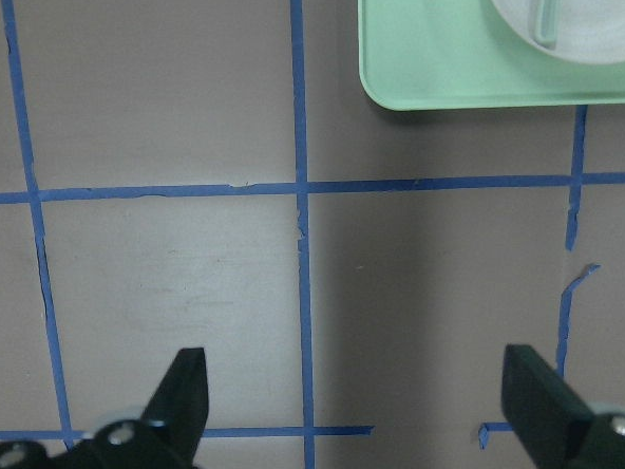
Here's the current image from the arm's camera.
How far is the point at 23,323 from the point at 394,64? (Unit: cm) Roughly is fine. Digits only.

41

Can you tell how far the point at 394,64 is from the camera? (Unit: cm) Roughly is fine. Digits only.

42

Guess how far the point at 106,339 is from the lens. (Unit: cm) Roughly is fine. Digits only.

47

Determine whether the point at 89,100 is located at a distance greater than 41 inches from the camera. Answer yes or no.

no

